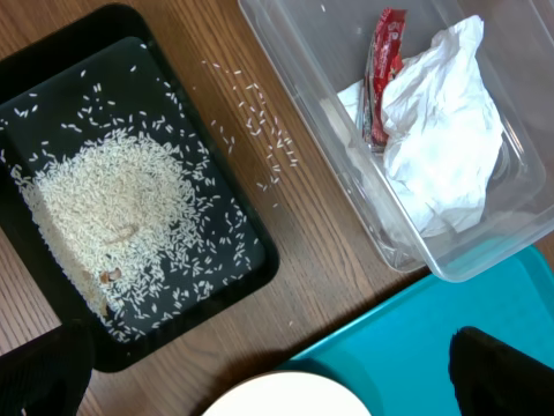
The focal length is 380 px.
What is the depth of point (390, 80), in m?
0.34
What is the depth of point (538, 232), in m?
0.27
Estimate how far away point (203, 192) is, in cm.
35.3
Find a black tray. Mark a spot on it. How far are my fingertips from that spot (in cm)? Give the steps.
Where the fingertips would meet: pixel (270, 342), depth ~ 9.5 cm
Black tray: pixel (99, 44), depth ~ 34.0 cm
Ahead = object depth - fingertip depth = 34.0 - 9.5 = 24.5 cm
Right of the fingertips ~ -15.9 cm
Down from the fingertips ~ -18.5 cm
Straight-line distance = sqrt(ahead**2 + right**2 + down**2) = sqrt(24.5**2 + (-15.9)**2 + (-18.5)**2) = 34.6 cm
